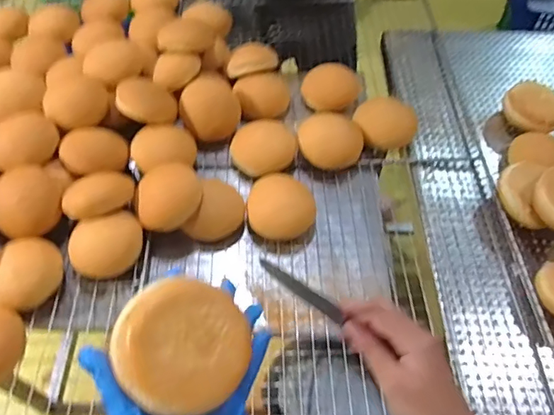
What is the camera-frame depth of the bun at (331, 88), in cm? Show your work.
Edges: (300, 88), (362, 88)
Physical span parallel to the image plane ~ 11.2 cm
Span in pixels = 362 - 300 = 62 px
Focal length ~ 470 px
Distance = focal length * physical span / span in pixels = 470 * 11.2 / 62 = 84.9 cm
